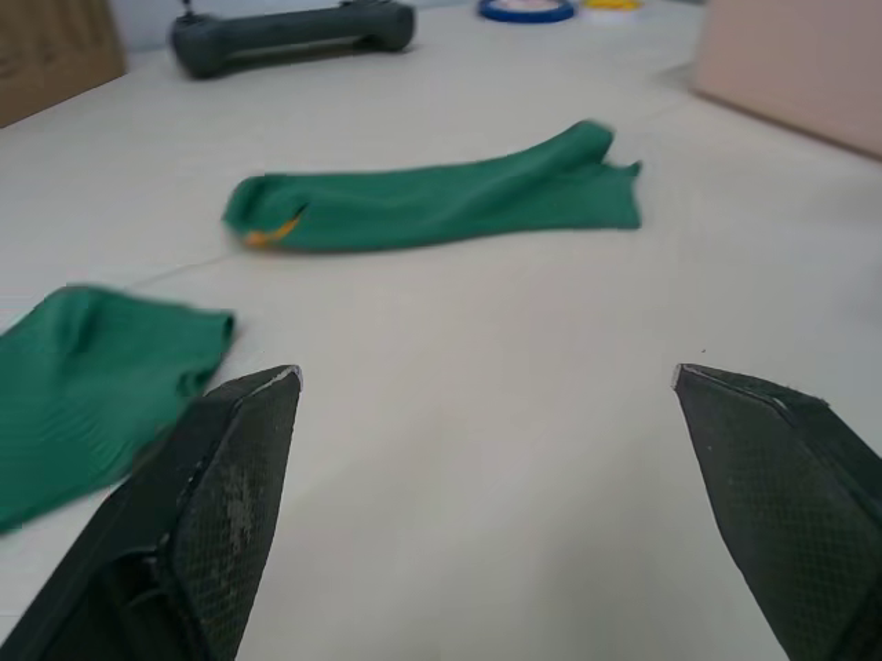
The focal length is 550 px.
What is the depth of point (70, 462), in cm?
16.8
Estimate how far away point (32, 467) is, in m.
0.17
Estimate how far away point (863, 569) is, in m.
0.06
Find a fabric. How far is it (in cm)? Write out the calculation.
Pixel: (556, 185)
Opposite edges: (228, 206), (637, 173)
Apparent size = sqrt((637 - 228)^2 + (206 - 173)^2) = 410 px
Actual size: about 21.5 cm
Depth = focal length * actual size / apparent size = 550 * 21.5 / 410 = 28.8 cm
